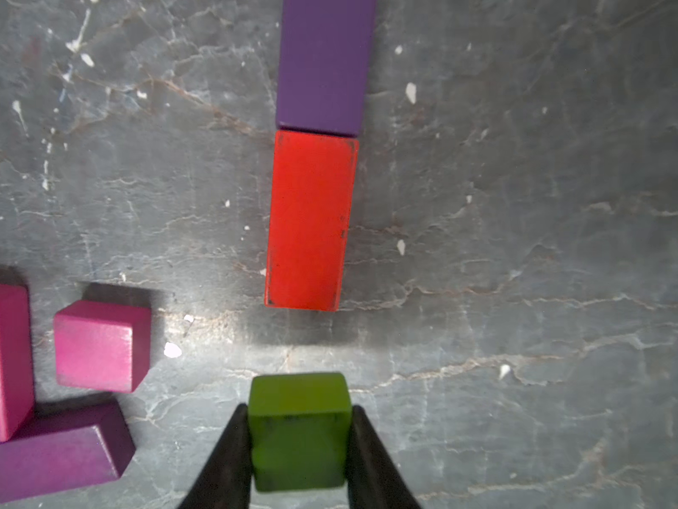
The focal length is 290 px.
viewer distance to the red block at (309,221) = 103 millimetres
the pink cube at (102,346) vs the surface at (176,488) closest = The pink cube at (102,346)
closer to viewer the green block at (300,441) vs the surface at (620,452) = The green block at (300,441)
proximity winner the surface at (618,320) vs the surface at (426,97) = The surface at (426,97)
the surface at (559,293) distance from viewpoint = 144 millimetres
